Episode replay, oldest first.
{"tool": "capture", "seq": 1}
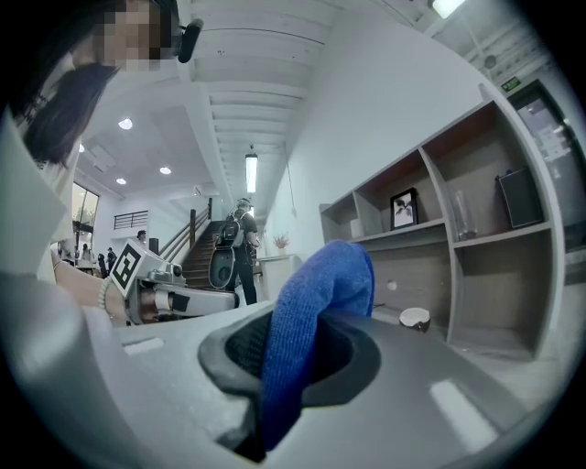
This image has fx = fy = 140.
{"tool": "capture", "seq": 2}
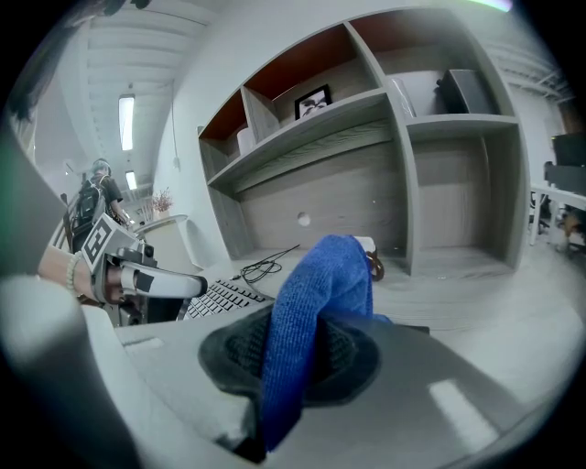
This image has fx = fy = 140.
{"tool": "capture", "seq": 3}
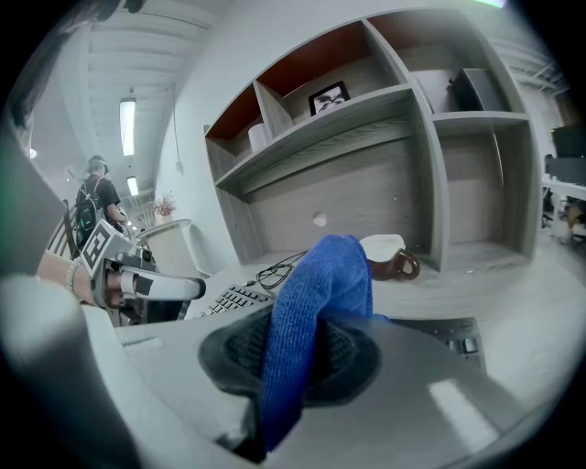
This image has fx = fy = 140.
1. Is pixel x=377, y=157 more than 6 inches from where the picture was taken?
yes
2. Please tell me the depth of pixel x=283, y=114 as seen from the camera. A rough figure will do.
~13 inches
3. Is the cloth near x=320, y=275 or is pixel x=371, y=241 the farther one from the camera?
pixel x=371, y=241
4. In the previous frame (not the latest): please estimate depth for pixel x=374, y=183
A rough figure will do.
~13 inches
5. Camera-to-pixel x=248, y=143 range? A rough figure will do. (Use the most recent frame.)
~20 inches
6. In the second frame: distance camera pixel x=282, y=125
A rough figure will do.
~16 inches
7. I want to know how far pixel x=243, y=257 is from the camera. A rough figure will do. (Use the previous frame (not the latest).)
~23 inches
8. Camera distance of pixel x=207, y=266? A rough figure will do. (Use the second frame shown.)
~56 inches
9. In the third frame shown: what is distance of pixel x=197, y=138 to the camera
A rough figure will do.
~32 inches
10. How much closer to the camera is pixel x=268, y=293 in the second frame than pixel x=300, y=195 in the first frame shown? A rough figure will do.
54 inches
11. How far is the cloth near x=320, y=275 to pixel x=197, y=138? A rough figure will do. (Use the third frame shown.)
~51 inches
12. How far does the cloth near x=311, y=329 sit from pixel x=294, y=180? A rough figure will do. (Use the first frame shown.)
~74 inches
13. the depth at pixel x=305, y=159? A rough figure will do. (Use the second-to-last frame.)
~15 inches
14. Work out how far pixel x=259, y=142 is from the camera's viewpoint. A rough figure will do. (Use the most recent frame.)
~14 inches
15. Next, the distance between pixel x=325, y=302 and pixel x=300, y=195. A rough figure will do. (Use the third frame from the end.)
~65 inches
